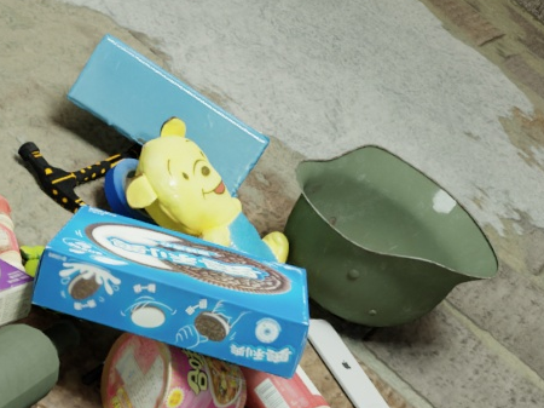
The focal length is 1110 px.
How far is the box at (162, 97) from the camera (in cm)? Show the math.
Opposite edges: (85, 63), (251, 170)
True size ≈ 23.8 cm
Size in pixels = sqrt((251 - 85)^2 + (170 - 63)^2) = 197 px
Depth = focal length * true size / size in pixels = 1110 * 23.8 / 197 = 134.1 cm
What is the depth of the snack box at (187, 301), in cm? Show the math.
Opposite edges: (43, 252), (307, 329)
True size ≈ 25.3 cm
Size in pixels = sqrt((307 - 43)^2 + (329 - 252)^2) = 275 px
Depth = focal length * true size / size in pixels = 1110 * 25.3 / 275 = 102.1 cm
